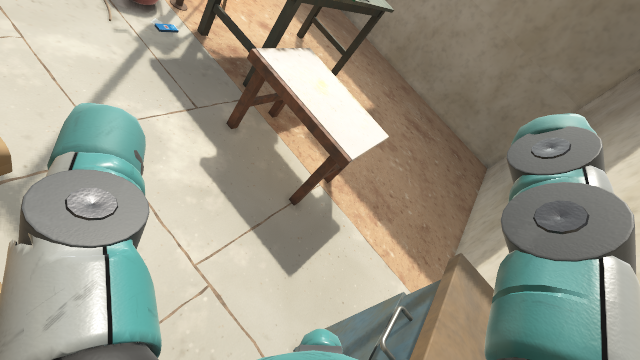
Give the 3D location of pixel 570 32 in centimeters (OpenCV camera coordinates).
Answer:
(261.7, -154.1, 325.9)

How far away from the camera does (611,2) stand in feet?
9.946

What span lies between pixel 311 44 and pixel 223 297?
2.698 meters

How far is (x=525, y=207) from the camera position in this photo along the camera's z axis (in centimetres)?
7.3

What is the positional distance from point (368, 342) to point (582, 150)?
32.19 inches

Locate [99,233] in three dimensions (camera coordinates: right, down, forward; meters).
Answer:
(-0.046, 0.011, 0.065)

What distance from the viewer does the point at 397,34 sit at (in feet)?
13.677

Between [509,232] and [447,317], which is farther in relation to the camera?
[447,317]

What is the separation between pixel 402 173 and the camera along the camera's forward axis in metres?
2.712

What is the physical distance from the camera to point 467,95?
13.019 feet

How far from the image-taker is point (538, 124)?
9.2 cm

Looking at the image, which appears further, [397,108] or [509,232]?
[397,108]

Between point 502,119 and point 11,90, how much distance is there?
4368mm

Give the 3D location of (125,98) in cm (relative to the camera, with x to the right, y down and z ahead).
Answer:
(-95.3, -39.9, 152.9)

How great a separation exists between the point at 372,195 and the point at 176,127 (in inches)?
53.20

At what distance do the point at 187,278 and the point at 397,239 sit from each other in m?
1.388

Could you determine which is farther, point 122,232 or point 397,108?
point 397,108

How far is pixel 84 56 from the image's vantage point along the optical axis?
1533 mm

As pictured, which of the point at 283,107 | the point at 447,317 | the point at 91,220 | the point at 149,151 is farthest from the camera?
the point at 283,107

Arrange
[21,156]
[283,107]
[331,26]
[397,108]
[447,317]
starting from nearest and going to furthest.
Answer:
[447,317]
[21,156]
[283,107]
[397,108]
[331,26]

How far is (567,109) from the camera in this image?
3484mm

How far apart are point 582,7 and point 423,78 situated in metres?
1.674

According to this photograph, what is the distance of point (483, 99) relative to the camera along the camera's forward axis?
388.8 cm
